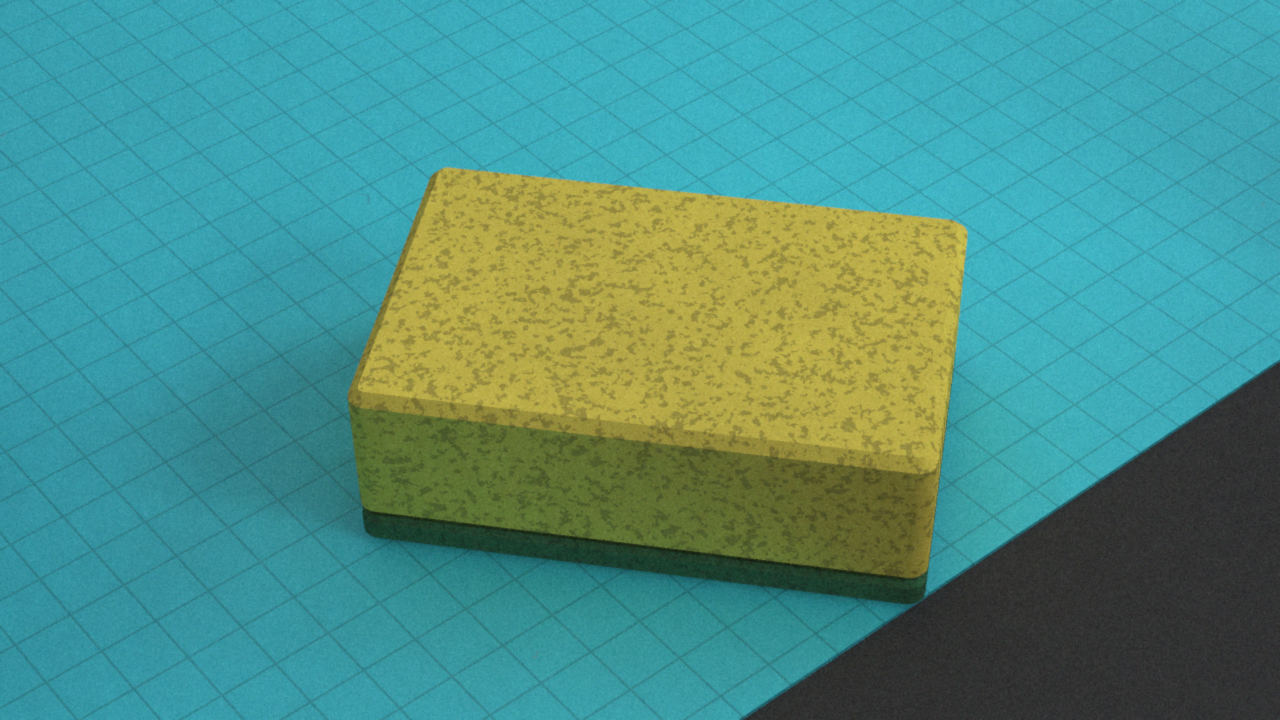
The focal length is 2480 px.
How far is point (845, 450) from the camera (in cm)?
41.8
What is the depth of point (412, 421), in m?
0.43
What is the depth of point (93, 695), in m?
0.43
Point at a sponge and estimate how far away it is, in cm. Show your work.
Location: (663, 383)
Edge pixels: (368, 341), (947, 414)
Span in the image = sqrt((947 - 368)**2 + (414 - 341)**2) = 584 px
Actual span ~ 10.3 cm
Depth = focal length * actual span / span in the image = 2480 * 10.3 / 584 = 43.7 cm
